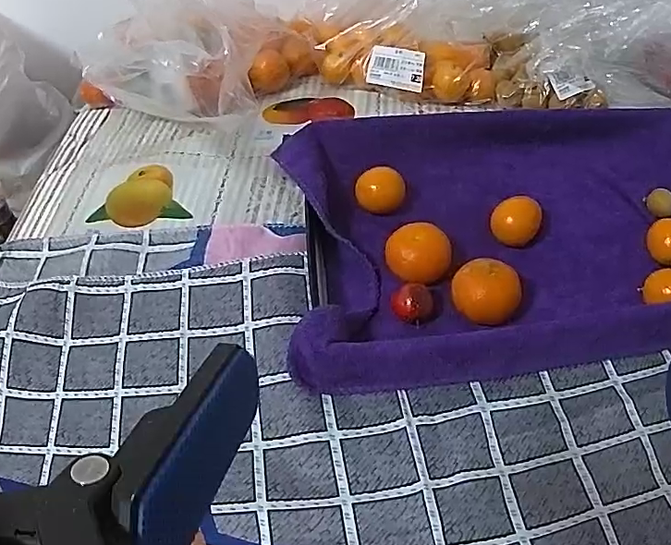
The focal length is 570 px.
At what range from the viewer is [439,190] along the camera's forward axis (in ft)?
1.35

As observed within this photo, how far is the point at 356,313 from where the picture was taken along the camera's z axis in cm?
33.9

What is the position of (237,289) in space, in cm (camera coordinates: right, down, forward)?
(-6.4, 1.2, 36.7)

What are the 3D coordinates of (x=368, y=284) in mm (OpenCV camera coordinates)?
(20, 7, 356)

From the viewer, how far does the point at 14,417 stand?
1.006ft

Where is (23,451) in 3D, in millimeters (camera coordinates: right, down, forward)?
(-191, 110, 292)

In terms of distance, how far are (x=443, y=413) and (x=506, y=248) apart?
131mm

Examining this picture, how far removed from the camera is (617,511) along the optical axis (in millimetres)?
250

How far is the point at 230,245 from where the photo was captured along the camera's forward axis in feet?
1.28

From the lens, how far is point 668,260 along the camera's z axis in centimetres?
34.0

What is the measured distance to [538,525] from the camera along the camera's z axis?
0.25 metres

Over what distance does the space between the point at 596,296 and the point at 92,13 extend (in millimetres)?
592

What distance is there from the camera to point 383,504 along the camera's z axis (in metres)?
0.27

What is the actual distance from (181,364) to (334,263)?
117 mm

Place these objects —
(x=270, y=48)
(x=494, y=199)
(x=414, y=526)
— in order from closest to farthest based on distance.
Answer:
1. (x=414, y=526)
2. (x=494, y=199)
3. (x=270, y=48)

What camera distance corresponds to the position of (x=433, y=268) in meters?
0.34

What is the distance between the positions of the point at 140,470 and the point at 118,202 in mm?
379

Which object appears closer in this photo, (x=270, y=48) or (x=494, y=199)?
(x=494, y=199)

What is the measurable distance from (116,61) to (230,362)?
11.94 inches

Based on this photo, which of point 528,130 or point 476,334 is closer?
point 476,334

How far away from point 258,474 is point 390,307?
0.13 m

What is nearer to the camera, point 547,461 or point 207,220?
point 547,461

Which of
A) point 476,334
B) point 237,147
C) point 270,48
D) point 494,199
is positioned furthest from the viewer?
point 270,48
